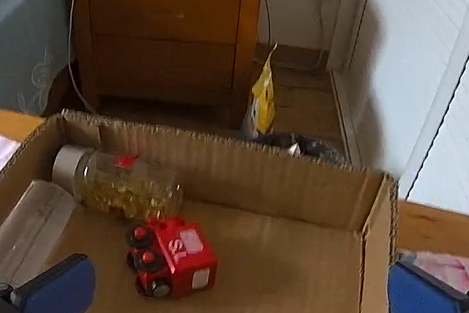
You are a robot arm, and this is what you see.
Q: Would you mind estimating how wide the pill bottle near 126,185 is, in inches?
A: 1.7
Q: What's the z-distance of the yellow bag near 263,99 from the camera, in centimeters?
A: 98.8
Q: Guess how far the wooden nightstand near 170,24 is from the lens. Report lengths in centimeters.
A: 108.0
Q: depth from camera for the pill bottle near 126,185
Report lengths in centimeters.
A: 31.1
